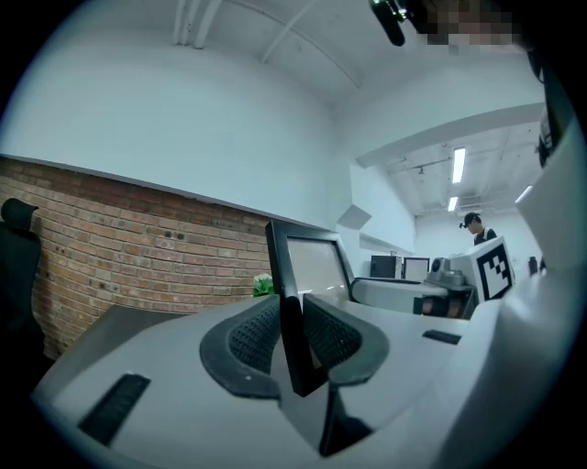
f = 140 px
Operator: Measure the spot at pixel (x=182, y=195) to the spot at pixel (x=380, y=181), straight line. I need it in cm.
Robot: 263.4 centimetres
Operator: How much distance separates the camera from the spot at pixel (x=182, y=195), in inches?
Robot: 25.2 inches
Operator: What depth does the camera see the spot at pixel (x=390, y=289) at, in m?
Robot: 0.108 metres
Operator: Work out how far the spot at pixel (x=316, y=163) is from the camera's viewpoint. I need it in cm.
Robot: 115.0 centimetres
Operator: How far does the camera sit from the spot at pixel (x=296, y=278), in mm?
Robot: 117 millimetres
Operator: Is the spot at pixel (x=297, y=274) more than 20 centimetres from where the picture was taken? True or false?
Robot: false
